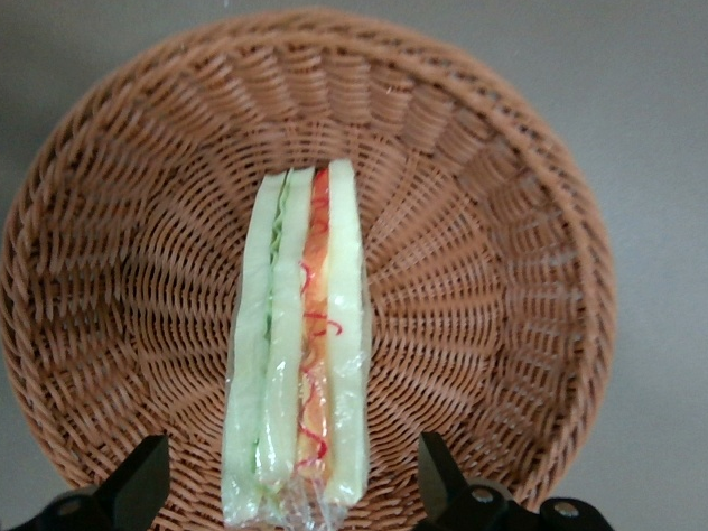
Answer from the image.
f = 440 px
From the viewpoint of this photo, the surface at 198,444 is 26.1 cm away.
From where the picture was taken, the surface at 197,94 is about 19.9 cm away.
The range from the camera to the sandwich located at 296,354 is 15.5 cm.
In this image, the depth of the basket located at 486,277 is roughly 23.8 cm.
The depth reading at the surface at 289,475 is 14.0 cm.
